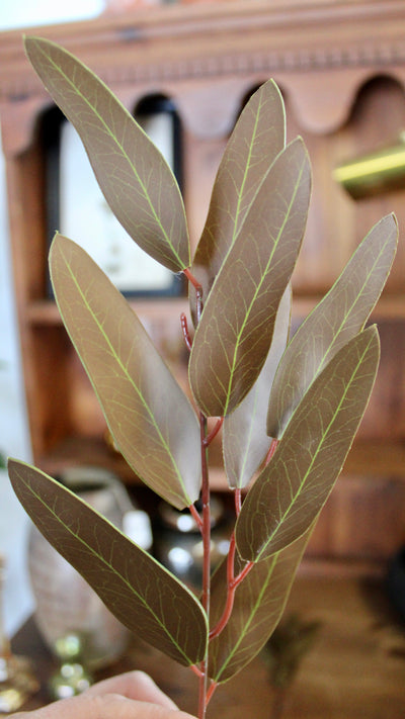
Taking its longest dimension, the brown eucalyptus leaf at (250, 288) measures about 115 millimetres.
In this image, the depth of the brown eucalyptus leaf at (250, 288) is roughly 380 millimetres.
